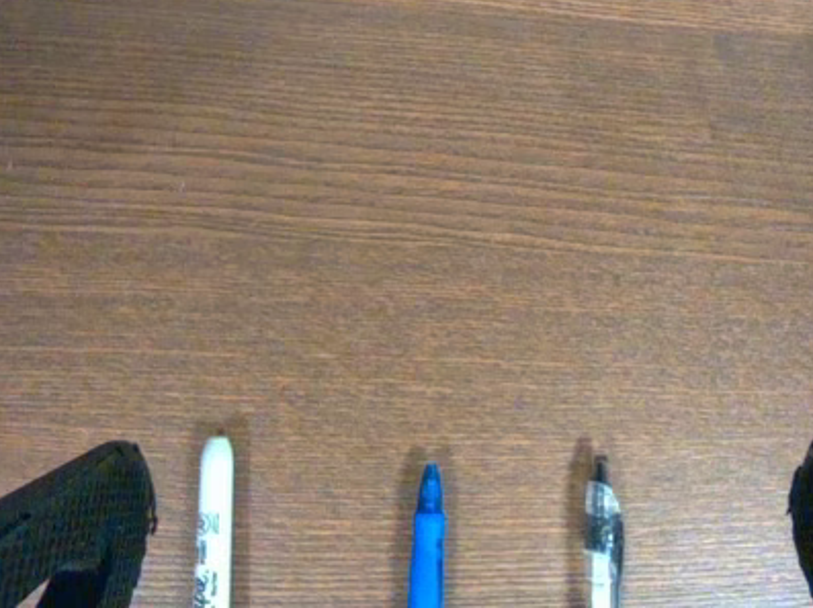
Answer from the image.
### Suppose the marker seen at column 220, row 461 got nudged directly toward the blue pen seen at column 429, row 518. Would it move to the right or left in the image?
Right

### If a cover slid in from the right edge of the image, would the blue pen seen at column 429, row 518 be hidden before or after the marker seen at column 220, row 461?
Before

